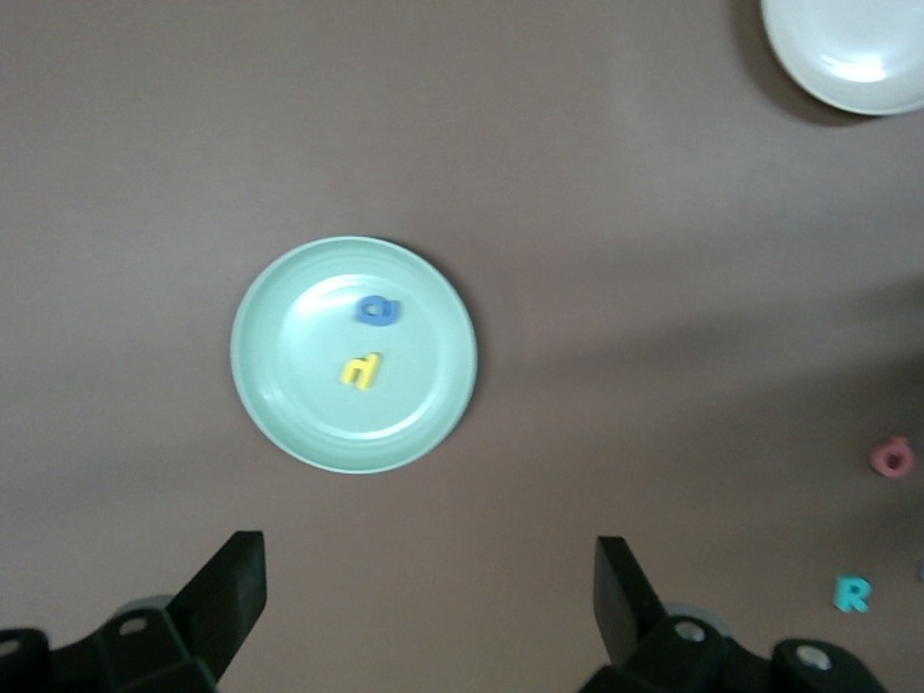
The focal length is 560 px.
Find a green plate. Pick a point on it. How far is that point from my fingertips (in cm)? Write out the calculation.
Where the fingertips would meet: at (431, 564), depth: about 16.4 cm
Green plate: at (354, 350), depth: about 48.2 cm
Ahead = object depth - fingertip depth = 48.2 - 16.4 = 31.8 cm
Right of the fingertips: about -8.6 cm
Down from the fingertips: about -6.4 cm
Distance = sqrt(ahead^2 + right^2 + down^2) = sqrt(31.8^2 + (-8.6)^2 + (-6.4)^2) = 33.6 cm
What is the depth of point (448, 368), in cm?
47.9
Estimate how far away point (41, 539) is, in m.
0.51
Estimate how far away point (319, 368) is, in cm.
48.4
